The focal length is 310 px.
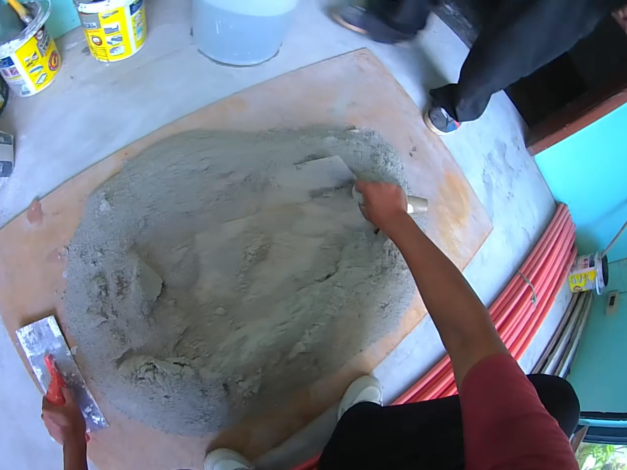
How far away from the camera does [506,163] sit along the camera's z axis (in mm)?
969

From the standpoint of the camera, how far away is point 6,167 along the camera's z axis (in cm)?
38.8

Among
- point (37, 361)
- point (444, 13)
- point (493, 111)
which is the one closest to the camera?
point (37, 361)

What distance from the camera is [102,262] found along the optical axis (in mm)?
423

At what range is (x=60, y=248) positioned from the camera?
0.436 metres

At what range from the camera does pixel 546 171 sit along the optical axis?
1077mm

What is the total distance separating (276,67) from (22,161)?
2.209 feet

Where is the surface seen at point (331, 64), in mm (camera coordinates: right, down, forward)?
(64, -474, 761)

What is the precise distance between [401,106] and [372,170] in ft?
1.040

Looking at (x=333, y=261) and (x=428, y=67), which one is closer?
(x=333, y=261)

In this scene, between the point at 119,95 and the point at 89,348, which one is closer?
the point at 89,348

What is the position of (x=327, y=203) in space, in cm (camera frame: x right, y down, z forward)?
(3.0, -6.7, 65.0)

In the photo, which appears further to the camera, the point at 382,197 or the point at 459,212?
the point at 459,212

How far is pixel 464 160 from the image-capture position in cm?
86.0

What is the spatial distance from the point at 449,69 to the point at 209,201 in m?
0.963

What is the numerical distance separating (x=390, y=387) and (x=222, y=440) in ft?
1.225

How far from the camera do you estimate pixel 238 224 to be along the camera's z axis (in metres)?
0.578

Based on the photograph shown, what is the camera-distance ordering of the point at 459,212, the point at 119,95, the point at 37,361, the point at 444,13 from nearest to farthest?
the point at 37,361
the point at 119,95
the point at 459,212
the point at 444,13

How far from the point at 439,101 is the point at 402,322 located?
2.105 feet

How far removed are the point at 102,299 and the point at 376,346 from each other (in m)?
0.551

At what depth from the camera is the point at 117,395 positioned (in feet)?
1.342

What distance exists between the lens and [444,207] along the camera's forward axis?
78.4 centimetres

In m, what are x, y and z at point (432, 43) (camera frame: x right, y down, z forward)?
(0.491, -0.714, 0.941)
